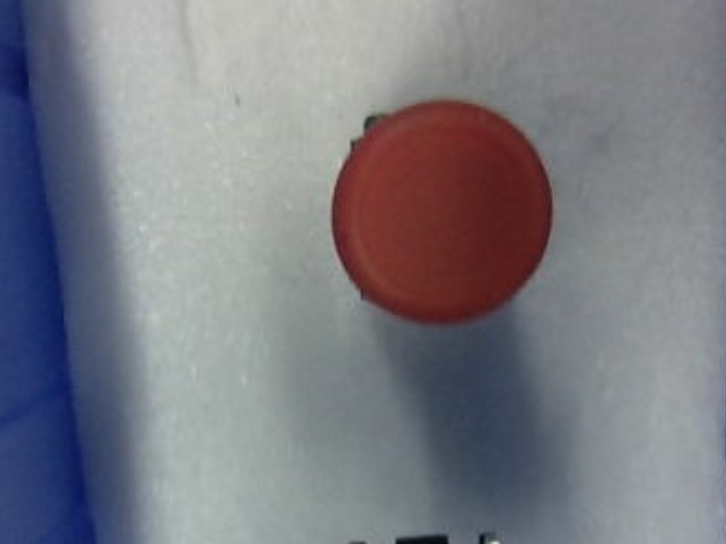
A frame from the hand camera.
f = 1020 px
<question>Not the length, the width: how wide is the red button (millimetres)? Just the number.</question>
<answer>38</answer>
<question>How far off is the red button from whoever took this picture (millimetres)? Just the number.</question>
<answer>175</answer>
